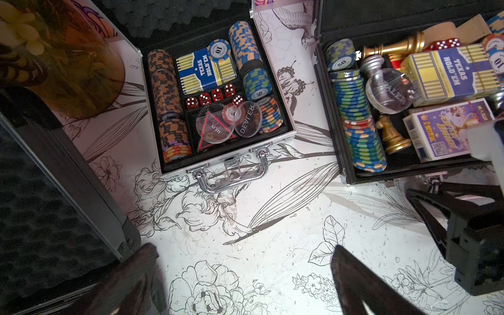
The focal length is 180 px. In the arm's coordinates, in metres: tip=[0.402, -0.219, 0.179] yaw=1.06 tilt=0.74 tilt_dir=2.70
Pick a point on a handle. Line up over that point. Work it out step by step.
Handle: at (228, 184)
Spot straight below the gripper: (251, 224)
Error right in the image ≈ -0.032 m
Error up in the image ≈ 0.052 m
Image right, in the arm's axes = (cos(yaw), sin(yaw)) = (cos(1.06), sin(1.06)) = (0.489, 0.872)
Image up, in the arm's axes = (-sin(yaw), cos(yaw)) = (-0.872, 0.489)
Move = error right × image right + error up × image up = -0.032 × (0.489, 0.872) + 0.052 × (-0.872, 0.489) = (-0.061, -0.002) m
Target = tip + move = (0.402, -0.219) + (-0.061, -0.002) = (0.341, -0.221) m
Length of the move = √((-0.061)² + (-0.002)²) = 0.061 m
Lined up to begin with (within 0.02 m)? 0.061 ≥ 0.02, so no
